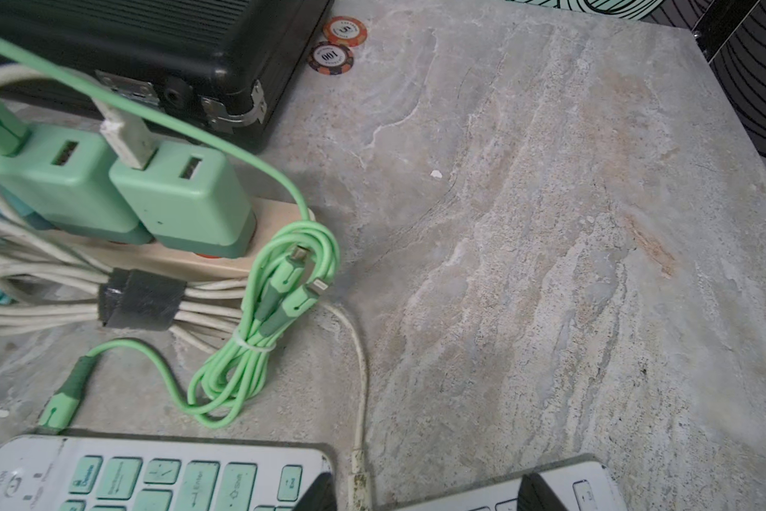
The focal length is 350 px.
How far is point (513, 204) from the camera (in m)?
0.274
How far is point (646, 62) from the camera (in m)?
0.396
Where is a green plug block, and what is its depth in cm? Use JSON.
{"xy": [187, 197], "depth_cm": 14.9}
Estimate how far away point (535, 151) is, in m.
0.304
